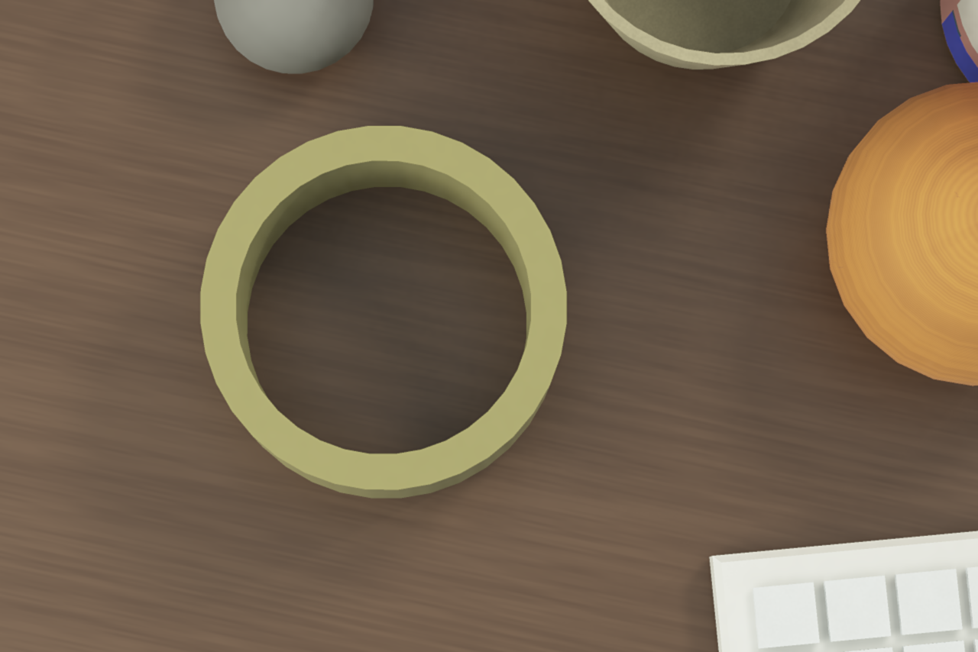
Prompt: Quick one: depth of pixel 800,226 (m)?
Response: 0.89 metres

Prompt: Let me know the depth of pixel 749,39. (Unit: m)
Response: 0.89 metres

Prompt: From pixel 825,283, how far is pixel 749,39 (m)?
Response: 0.07 metres

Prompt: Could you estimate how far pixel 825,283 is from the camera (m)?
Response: 0.89 metres

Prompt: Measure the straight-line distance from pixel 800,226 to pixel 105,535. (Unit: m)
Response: 0.21 metres

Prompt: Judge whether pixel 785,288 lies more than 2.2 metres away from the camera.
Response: no

